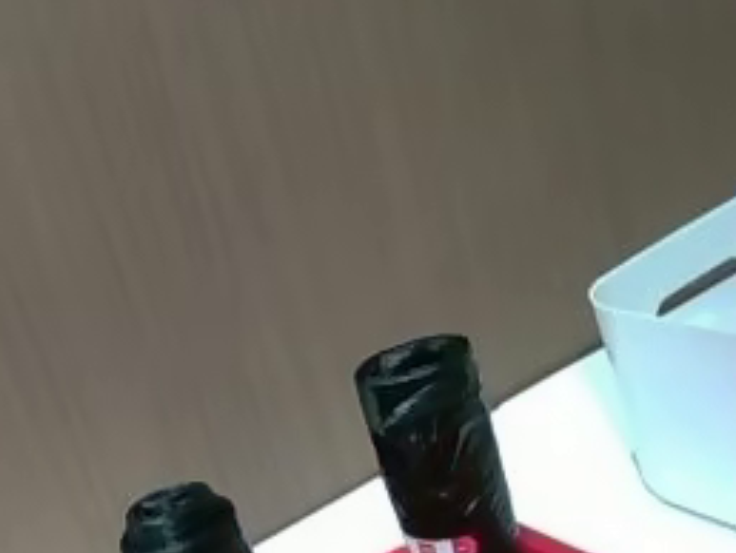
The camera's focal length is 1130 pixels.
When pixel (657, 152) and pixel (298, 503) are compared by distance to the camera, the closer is pixel (298, 503).
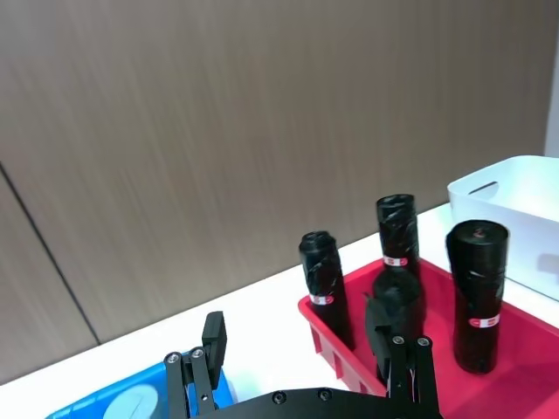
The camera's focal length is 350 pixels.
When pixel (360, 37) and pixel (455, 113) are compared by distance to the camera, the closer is pixel (360, 37).
